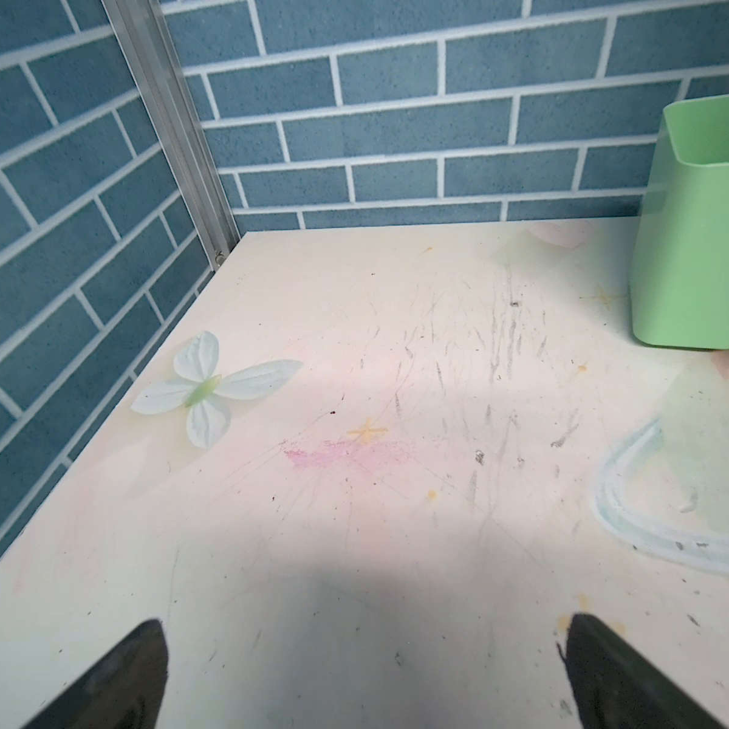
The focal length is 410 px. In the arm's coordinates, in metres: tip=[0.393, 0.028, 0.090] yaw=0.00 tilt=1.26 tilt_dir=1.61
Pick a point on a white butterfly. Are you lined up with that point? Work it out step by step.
White butterfly: at (208, 387)
Spot straight below the gripper: (387, 718)
Gap right in the picture ≈ -0.122 m
Gap up in the picture ≈ 0.188 m
Picture right, in the arm's axes = (cos(yaw), sin(yaw)) = (cos(0.00), sin(0.00)) = (1.000, 0.000)
Picture up, in the arm's axes = (-sin(yaw), cos(yaw)) = (0.000, 1.000)
Move = gap right · picture right + gap up · picture up = -0.122 · (1.000, 0.000) + 0.188 · (0.000, 1.000) = (-0.122, 0.188) m
New position = tip + move = (0.393, 0.028) + (-0.122, 0.188) = (0.271, 0.216) m
Distance to move = √((-0.122)² + 0.188²) = 0.224 m
Lined up (within 0.02 m)? 0.224 ≥ 0.02, so no
